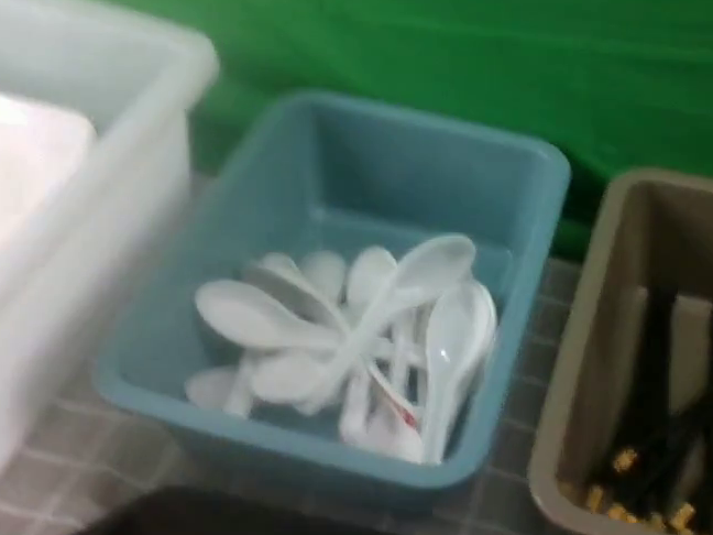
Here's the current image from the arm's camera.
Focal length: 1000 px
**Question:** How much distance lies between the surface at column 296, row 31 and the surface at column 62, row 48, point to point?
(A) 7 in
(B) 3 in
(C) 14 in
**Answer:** (A) 7 in

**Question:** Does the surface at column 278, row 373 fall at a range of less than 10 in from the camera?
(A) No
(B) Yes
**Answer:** (A) No

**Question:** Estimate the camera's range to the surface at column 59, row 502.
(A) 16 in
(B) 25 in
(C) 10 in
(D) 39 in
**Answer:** (B) 25 in

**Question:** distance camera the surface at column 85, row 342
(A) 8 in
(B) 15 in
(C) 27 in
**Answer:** (C) 27 in

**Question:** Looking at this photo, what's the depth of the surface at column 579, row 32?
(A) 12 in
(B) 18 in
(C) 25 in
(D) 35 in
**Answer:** (C) 25 in

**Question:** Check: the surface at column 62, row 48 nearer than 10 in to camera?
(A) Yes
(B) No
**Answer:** (B) No

